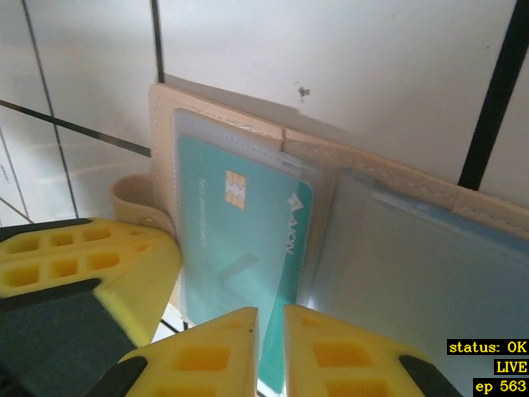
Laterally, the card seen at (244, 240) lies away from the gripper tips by 9 millimeters left.
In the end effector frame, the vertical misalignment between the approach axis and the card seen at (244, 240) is 14 millimeters up.
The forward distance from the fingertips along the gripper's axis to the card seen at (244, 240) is 21 millimeters.
